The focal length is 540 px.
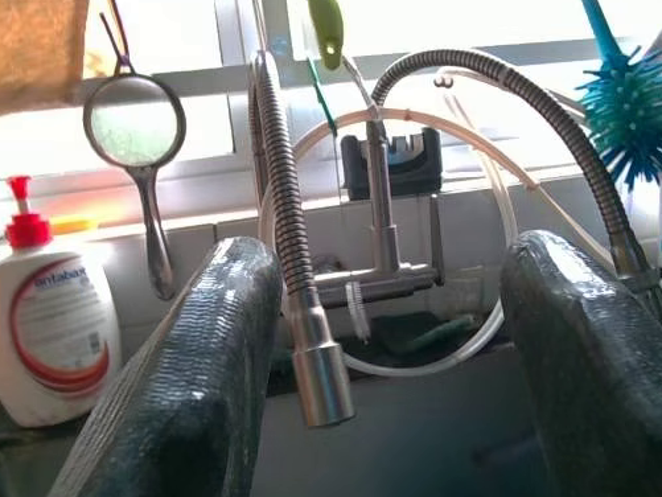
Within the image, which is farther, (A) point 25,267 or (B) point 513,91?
(A) point 25,267

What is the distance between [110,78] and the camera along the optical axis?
42.8 centimetres

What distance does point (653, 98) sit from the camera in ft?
1.017

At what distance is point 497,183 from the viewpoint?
0.488 m

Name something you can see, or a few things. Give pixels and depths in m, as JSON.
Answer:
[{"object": "white soap bottle", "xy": [48, 340], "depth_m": 0.399}]

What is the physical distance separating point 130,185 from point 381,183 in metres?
0.249

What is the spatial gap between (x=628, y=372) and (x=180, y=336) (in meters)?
0.054

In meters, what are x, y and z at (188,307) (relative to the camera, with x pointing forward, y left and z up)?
(0.072, 0.019, -0.008)

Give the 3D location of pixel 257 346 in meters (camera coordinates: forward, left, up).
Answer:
(0.082, 0.011, -0.015)

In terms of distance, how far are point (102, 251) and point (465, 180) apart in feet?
1.106

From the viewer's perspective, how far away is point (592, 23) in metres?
0.343

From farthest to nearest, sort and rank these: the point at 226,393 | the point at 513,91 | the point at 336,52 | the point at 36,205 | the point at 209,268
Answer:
the point at 36,205 > the point at 336,52 > the point at 513,91 > the point at 209,268 > the point at 226,393

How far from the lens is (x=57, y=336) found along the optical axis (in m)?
0.402

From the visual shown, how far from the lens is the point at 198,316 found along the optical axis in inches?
2.77

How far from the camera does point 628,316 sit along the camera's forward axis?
0.066 meters

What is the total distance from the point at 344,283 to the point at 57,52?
0.296m

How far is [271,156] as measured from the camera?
260mm

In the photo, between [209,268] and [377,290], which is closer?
[209,268]
